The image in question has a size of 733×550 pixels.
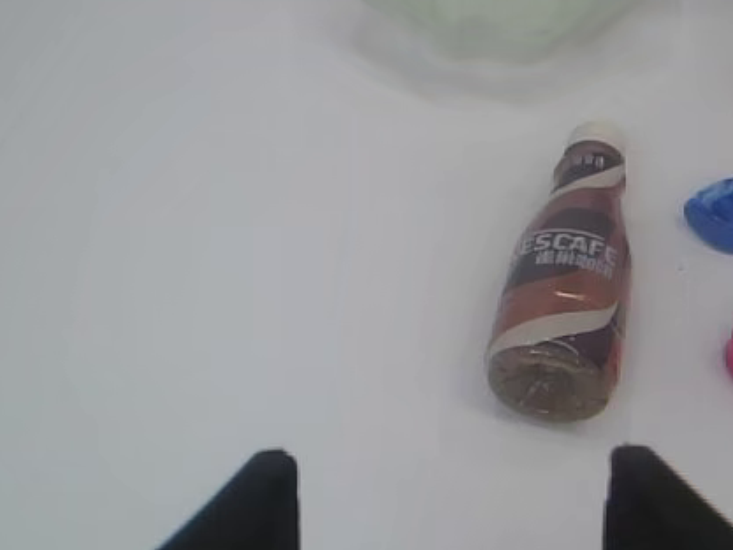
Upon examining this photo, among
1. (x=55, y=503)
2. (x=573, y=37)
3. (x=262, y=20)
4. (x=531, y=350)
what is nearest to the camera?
(x=531, y=350)

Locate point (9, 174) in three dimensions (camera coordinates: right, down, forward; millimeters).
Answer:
(-206, -58, 526)

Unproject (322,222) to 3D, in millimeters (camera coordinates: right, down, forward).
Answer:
(-24, -29, 480)

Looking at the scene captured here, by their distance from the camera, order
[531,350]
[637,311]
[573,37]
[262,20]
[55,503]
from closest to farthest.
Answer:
[531,350] → [55,503] → [637,311] → [573,37] → [262,20]

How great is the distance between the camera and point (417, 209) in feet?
1.571

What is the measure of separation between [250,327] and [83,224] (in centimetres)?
12.5

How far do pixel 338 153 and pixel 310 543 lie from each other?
23.5cm

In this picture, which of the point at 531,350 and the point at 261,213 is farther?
the point at 261,213

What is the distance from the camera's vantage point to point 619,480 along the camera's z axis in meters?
0.109

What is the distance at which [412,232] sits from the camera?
468 millimetres

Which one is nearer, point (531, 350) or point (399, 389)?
point (531, 350)

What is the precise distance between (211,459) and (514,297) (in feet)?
0.504

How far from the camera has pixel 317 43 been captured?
0.580 metres

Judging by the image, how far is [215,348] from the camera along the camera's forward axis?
43.4 centimetres

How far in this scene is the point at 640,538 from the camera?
0.100 metres

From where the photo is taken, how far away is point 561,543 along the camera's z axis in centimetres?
35.4

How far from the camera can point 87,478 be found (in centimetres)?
39.7

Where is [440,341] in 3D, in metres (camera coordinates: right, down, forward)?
(0.036, 0.033, 0.422)

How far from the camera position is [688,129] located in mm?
499

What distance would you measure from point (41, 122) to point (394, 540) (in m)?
0.349

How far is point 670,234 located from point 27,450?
0.333 m

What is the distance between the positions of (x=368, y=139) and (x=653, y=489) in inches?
17.00

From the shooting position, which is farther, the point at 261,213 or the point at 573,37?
the point at 573,37
